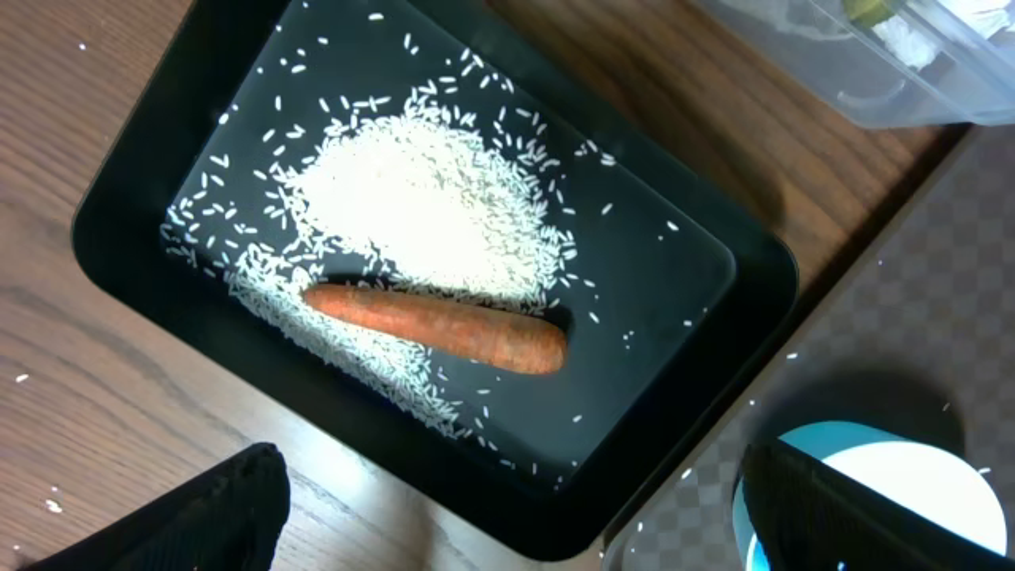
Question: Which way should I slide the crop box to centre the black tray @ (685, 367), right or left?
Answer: Right.

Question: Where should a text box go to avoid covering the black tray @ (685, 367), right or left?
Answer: Left.

